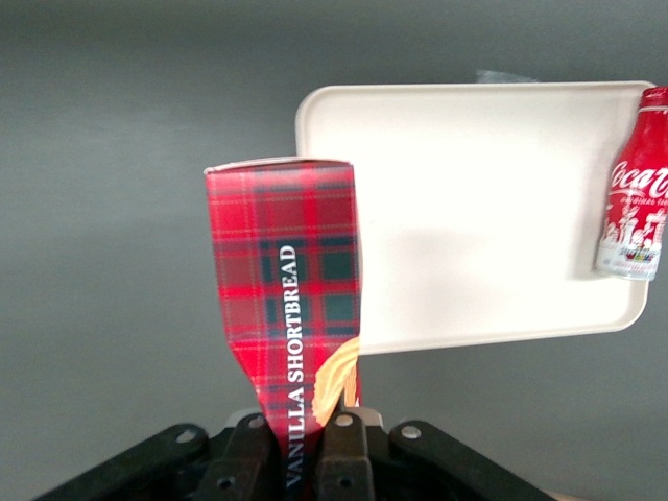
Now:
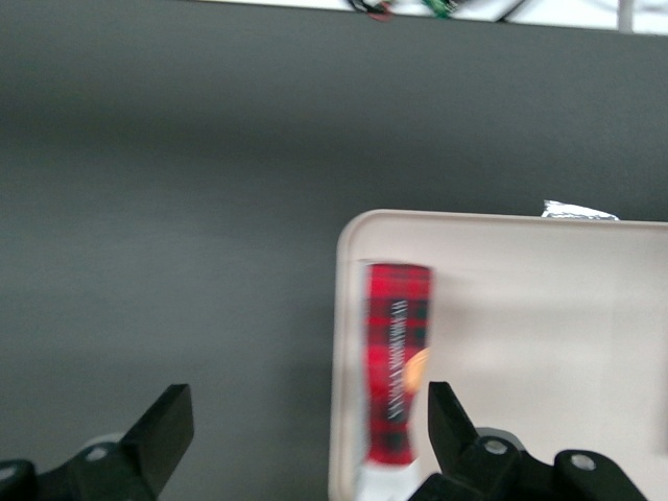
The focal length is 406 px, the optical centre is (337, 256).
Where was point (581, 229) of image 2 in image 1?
[507, 93]
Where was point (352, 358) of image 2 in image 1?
hidden
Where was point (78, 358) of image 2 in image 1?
[76, 242]
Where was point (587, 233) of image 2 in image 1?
[512, 97]
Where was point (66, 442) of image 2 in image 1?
[80, 313]
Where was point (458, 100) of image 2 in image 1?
out of view
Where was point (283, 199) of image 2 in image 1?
[240, 83]
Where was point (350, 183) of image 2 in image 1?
[300, 63]
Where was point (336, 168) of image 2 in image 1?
[286, 49]
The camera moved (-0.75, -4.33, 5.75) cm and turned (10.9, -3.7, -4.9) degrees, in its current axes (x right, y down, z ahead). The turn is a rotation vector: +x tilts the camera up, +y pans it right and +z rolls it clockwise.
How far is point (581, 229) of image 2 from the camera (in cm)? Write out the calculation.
Same point in image 1: (507, 93)
Lens distortion: small
Without the rotation = (507, 93) rotated by (-10.9, 3.7, 4.9) degrees = (539, 189)
Shift in x = 539 - 581 = -42 px
Pixels from centre = 539 - 337 = 202 px
Depth = (focal length · move right - pixels from centre · move ahead) / shift = (406 · (-0.75) - 202 · 5.75) / (-42) = (-304.5 - 1161.5) / (-42) = -1466 / (-42) = 34.9 cm
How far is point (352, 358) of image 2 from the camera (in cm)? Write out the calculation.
Same point in image 1: hidden, so can't triangulate
Depth ≈ 33.7 cm
